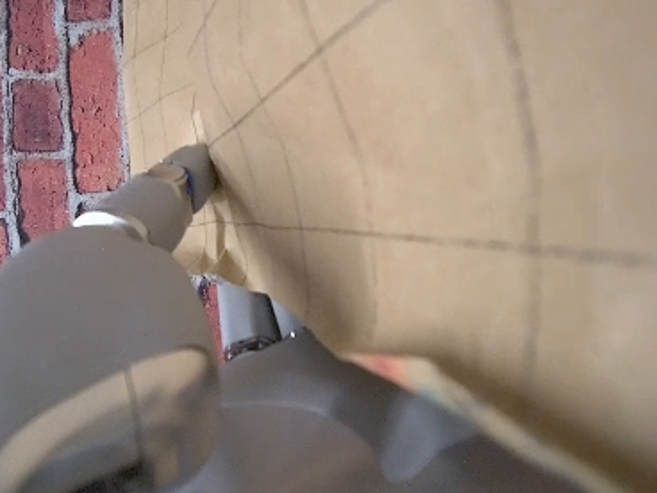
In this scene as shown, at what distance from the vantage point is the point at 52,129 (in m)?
0.41

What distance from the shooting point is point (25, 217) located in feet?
1.31

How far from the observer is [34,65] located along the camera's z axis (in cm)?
41.0

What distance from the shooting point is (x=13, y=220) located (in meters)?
0.40

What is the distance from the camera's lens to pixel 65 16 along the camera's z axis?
0.42 metres

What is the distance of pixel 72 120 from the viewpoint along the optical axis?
418mm

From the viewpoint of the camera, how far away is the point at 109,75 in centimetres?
43.2

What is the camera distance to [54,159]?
0.41 m

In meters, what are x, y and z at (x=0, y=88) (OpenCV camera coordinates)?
(-0.386, -0.172, 0.398)

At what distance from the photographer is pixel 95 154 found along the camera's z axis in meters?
0.42
